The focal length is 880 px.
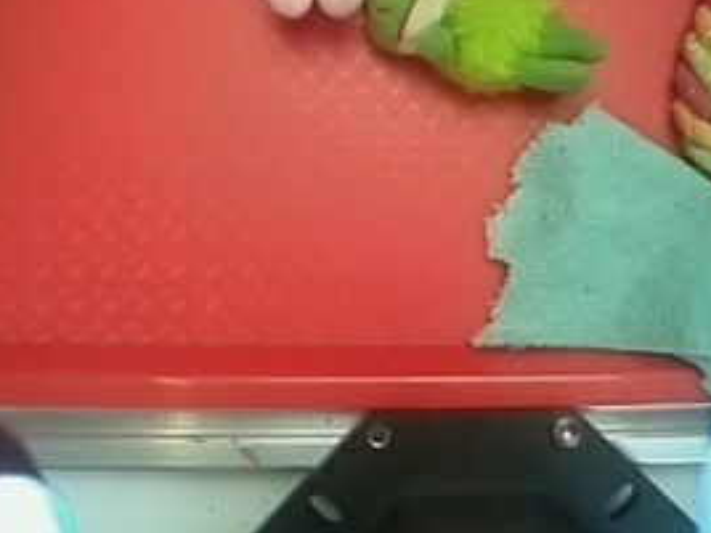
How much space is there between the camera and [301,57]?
0.29m

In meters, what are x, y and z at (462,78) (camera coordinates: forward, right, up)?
(0.270, 0.033, 0.059)

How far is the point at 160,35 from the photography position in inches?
11.42

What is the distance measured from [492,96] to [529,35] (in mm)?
32

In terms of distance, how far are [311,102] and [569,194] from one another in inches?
3.56

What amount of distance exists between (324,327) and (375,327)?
1.7 cm

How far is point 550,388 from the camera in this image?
0.921 feet

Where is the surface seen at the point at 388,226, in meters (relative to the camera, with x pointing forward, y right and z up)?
(0.291, 0.011, 0.013)

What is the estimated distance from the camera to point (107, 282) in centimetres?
29.4

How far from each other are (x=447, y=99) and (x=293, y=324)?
0.297ft

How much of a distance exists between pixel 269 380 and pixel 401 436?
4.5 cm

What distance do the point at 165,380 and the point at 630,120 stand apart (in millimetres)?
173

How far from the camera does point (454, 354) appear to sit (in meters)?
0.29

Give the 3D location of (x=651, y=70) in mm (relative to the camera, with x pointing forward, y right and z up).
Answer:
(287, 100, 66)

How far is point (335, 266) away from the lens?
29.2cm

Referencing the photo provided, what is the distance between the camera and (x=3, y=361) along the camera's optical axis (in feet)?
0.94

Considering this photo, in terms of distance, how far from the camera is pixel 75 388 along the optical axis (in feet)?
0.93

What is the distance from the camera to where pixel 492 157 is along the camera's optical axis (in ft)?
0.95
